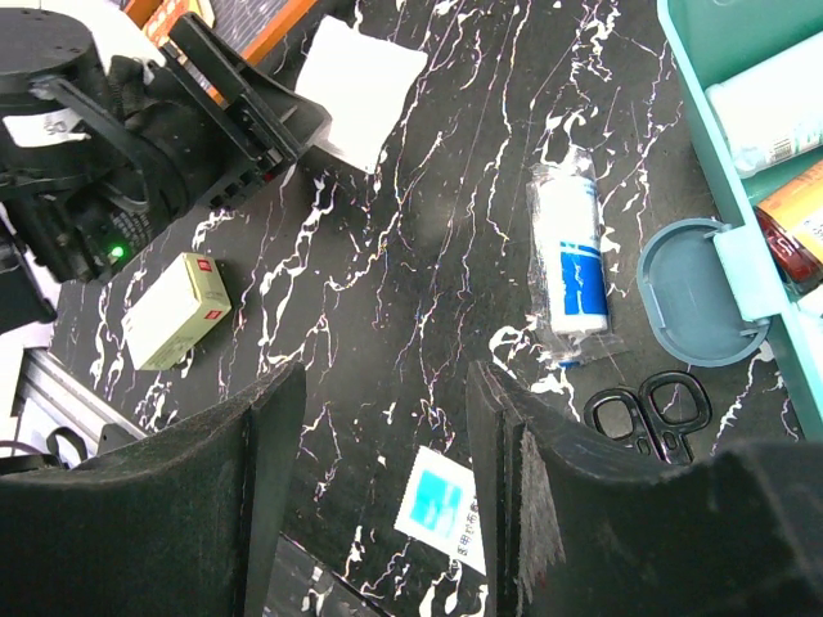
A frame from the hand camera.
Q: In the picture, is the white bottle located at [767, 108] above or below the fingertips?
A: In the picture, the white bottle located at [767, 108] is above the fingertips.
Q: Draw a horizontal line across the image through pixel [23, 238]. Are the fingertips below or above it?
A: In the image, the fingertips are below pixel [23, 238].
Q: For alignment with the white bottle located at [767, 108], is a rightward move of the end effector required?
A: yep
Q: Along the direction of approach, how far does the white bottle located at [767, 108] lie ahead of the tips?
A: Counting only the direction the gripper points, the white bottle located at [767, 108] is ahead of the jaw tips by 11.4 centimeters.
